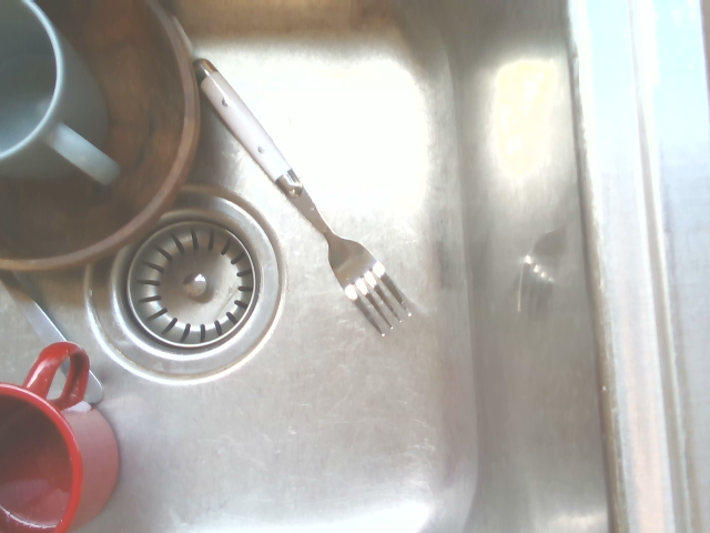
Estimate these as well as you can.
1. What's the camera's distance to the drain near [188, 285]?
41.4 centimeters.
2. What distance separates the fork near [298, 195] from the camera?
40.8 centimeters.
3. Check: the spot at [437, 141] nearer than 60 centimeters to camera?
Yes.
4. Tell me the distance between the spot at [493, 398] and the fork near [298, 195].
16.3 centimeters.
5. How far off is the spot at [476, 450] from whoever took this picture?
39.7 centimeters.
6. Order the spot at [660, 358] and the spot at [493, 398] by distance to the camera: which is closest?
The spot at [660, 358].
